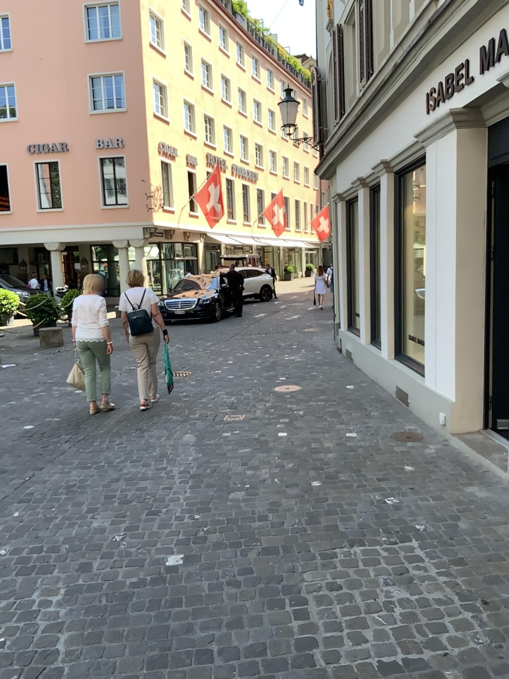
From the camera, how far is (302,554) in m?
3.07

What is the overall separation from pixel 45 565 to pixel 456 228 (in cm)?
381

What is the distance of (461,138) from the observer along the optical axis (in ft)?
14.6

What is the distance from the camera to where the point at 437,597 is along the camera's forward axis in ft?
8.57

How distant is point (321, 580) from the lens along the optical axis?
2.80 m

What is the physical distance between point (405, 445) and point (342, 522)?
1.48 metres

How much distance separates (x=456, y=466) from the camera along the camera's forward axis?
4.14m

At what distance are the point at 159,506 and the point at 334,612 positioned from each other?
161 cm

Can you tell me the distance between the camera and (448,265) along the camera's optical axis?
4750 millimetres

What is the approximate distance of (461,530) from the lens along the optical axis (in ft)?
10.5

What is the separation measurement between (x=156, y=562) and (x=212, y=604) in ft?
1.76

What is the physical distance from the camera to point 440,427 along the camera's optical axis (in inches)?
196

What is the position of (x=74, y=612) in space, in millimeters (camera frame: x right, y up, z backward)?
(-860, -1304, -2693)

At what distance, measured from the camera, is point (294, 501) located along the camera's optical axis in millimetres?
3754

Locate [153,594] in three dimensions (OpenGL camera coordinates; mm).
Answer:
(-501, -1263, -2797)

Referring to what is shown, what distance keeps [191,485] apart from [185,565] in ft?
3.68

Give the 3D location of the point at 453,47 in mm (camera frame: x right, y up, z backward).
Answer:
(1491, 2183, -4281)
